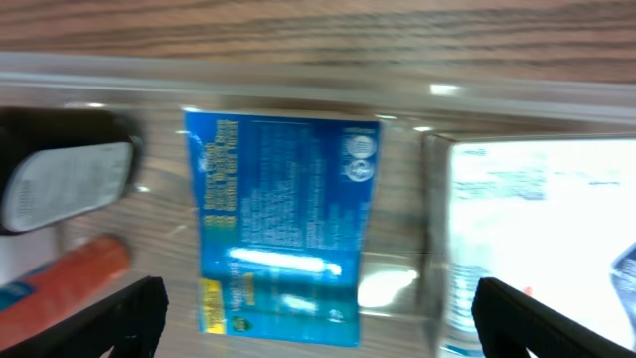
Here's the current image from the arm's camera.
Moving the container at column 422, row 104 toward the dark bottle: is that a move to the left or to the right in this view?
Left.
Quick question: up or down in the image to get the gripper closer to the dark bottle?
Up.
